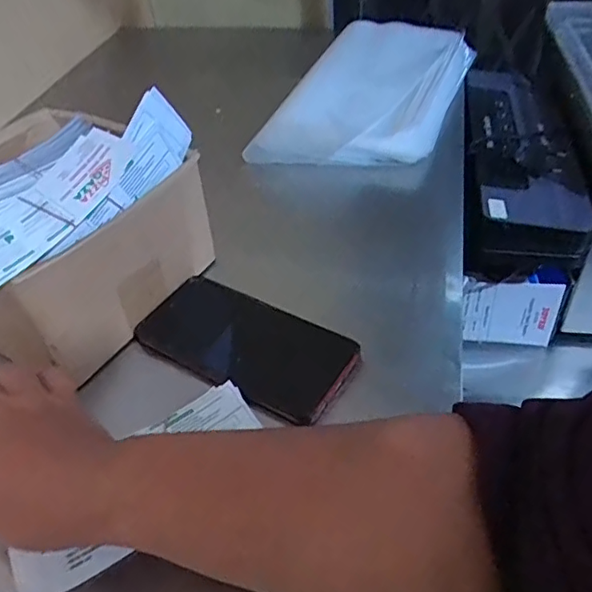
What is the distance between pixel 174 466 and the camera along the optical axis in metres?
0.286

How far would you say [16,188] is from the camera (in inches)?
16.00

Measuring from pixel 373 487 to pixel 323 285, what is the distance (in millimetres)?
411

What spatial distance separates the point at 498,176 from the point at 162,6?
30.98 inches

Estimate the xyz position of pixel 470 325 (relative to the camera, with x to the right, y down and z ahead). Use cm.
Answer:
(20.3, 3.4, 66.3)

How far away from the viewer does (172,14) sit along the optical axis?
1092 mm

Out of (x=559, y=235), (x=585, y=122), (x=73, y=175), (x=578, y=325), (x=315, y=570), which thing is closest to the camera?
(x=315, y=570)

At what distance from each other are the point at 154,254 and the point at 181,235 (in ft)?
0.111

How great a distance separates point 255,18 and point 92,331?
2.848 feet

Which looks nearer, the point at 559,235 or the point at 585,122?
the point at 559,235

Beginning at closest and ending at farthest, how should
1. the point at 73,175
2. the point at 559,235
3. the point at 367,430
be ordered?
the point at 367,430
the point at 73,175
the point at 559,235

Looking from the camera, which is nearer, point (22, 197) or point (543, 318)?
point (22, 197)

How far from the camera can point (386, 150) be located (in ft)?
2.002

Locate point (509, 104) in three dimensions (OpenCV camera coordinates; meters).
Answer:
(0.250, -0.225, 0.670)

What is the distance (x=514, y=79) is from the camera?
714mm

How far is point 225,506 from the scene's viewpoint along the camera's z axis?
0.891ft

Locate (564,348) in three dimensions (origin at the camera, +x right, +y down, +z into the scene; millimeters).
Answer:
(318, 62, 677)

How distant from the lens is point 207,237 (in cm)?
49.8

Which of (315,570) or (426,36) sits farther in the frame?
(426,36)

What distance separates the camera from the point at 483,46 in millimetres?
1124

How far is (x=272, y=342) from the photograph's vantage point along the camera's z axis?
19.01 inches

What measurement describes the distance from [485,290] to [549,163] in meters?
0.145

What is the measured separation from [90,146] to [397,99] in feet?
1.204
